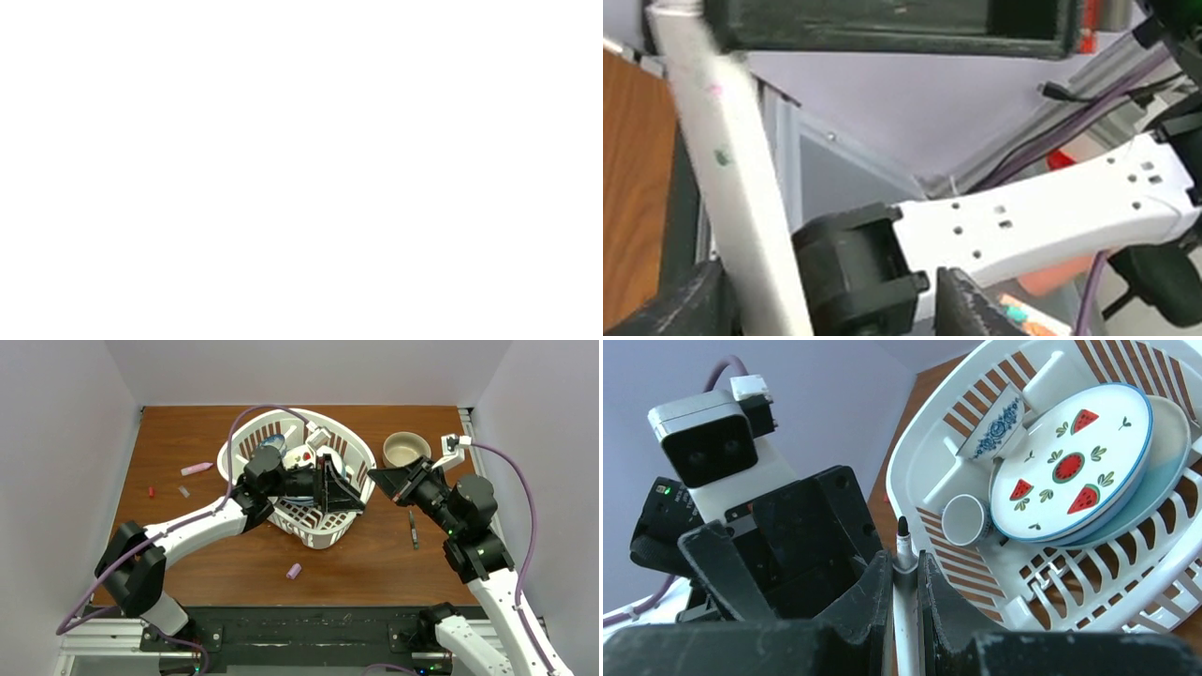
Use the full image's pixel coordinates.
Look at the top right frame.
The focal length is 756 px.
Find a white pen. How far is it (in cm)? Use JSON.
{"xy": [729, 179], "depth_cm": 12.4}
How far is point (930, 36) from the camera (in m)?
0.14
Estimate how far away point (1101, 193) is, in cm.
47.1
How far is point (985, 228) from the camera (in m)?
0.46
